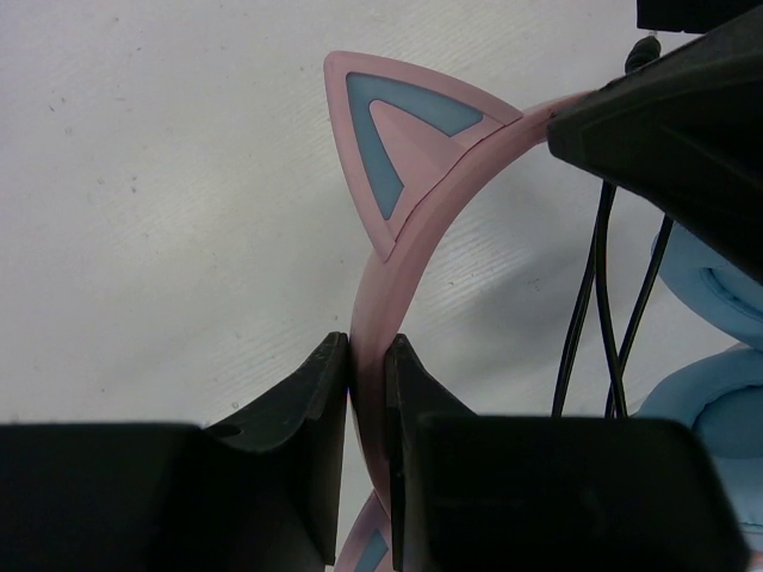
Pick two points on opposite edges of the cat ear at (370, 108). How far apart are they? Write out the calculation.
Actual size ≈ 3.9 cm
Opposite edges: (324, 65), (443, 177)
Apparent size = √((443 − 324)² + (177 − 65)²) = 163 px
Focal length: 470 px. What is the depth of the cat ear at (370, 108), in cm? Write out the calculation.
Depth = focal length × actual size / apparent size = 470 × 3.9 / 163 = 11.2 cm
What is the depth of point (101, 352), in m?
0.28
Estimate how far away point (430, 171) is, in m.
0.12
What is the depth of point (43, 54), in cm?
24.5
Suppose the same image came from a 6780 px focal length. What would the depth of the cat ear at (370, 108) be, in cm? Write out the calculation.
Depth = focal length × actual size / apparent size = 6780 × 3.9 / 163 = 162.2 cm
